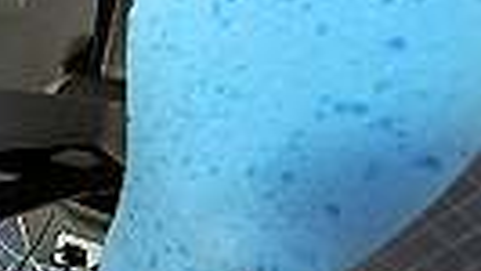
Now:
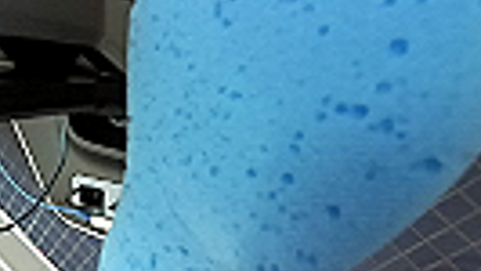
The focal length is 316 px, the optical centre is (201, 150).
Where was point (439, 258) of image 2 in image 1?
out of view
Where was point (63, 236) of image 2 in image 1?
out of view
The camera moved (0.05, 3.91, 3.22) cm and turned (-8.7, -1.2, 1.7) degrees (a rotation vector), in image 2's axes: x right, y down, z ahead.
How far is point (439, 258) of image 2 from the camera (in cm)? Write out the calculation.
Same point in image 1: out of view, so can't triangulate
Depth: about 57.3 cm
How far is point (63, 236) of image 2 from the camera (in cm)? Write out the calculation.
Same point in image 1: out of view, so can't triangulate
Depth: about 98.2 cm
